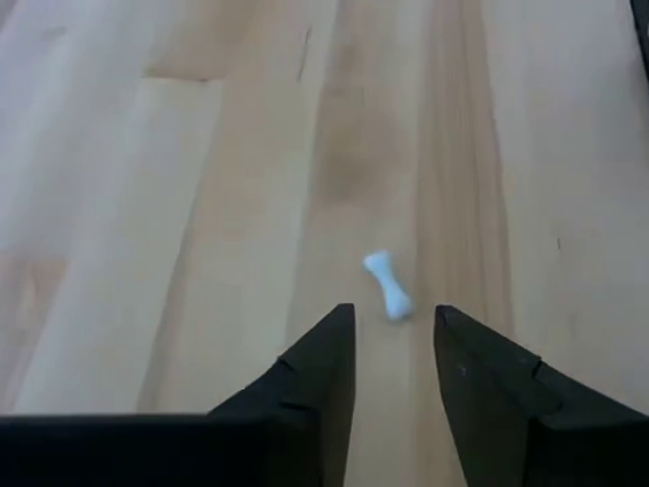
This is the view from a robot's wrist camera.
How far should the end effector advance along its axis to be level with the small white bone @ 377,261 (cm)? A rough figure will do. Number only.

5

